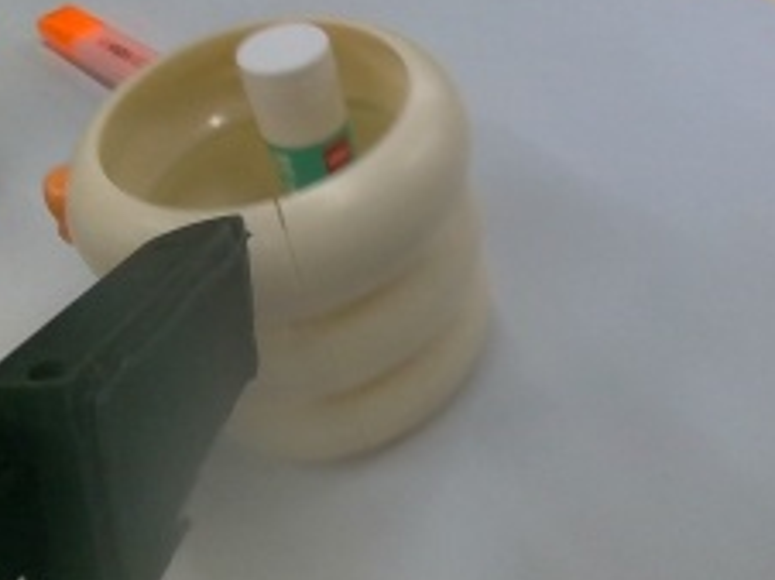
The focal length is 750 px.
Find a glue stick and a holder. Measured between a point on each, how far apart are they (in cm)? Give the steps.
Glue stick: pixel (293, 101), depth ~ 18.5 cm
Holder: pixel (320, 255), depth ~ 16.0 cm
Difference in the image plane ~ 3.9 cm
Depth difference = 18.5 - 16.0 = 2.5 cm
Total distance = sqrt(difference in the image plane**2 + depth difference**2) = sqrt(3.9**2 + 2.5**2) = 4.6 cm
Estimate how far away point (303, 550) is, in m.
0.20
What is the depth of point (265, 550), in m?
0.20
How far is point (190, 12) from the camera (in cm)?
41.9
